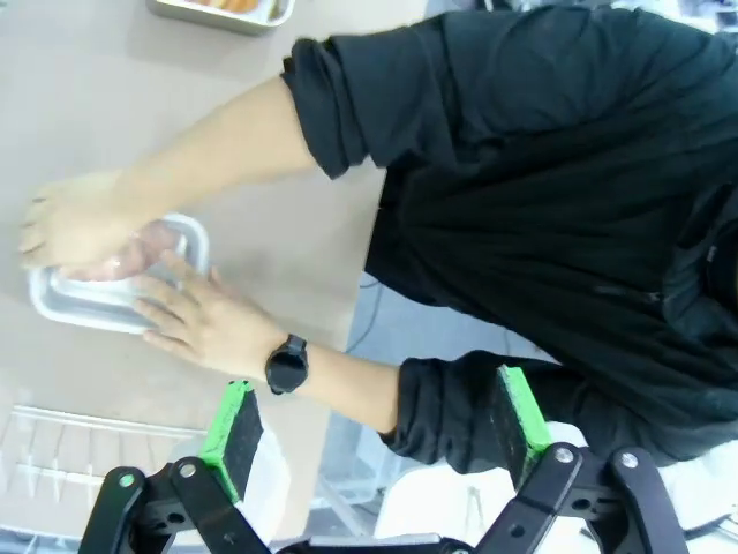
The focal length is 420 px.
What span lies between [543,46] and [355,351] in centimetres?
149.6

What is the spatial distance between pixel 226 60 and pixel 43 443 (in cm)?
54.4

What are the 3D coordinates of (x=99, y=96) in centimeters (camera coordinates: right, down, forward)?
(-31.1, -22.0, 38.1)

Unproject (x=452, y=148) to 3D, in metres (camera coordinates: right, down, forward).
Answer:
(0.067, -0.112, 0.322)

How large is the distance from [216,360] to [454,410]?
0.812ft

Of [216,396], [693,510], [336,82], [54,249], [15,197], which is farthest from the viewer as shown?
[693,510]

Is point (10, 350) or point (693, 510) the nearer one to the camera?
point (10, 350)

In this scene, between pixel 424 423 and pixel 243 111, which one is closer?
pixel 243 111

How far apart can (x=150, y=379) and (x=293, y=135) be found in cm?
35.7

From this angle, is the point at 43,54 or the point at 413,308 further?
the point at 413,308

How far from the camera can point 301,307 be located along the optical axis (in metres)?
0.568

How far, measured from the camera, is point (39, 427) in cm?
39.4

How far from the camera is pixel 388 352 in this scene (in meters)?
1.771

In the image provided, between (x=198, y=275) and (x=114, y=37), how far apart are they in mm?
315

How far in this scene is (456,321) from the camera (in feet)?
6.424

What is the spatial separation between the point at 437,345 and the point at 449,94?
169.2cm

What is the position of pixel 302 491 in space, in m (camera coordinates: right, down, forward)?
(-0.106, 0.328, 0.617)

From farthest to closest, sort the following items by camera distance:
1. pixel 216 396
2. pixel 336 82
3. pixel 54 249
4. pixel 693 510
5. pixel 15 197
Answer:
1. pixel 693 510
2. pixel 216 396
3. pixel 15 197
4. pixel 54 249
5. pixel 336 82

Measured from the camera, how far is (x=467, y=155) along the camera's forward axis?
0.335 meters

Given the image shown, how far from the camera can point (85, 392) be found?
42.7 cm

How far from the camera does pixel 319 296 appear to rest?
57.9 cm

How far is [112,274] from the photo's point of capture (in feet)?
1.290

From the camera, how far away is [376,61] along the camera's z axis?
285mm
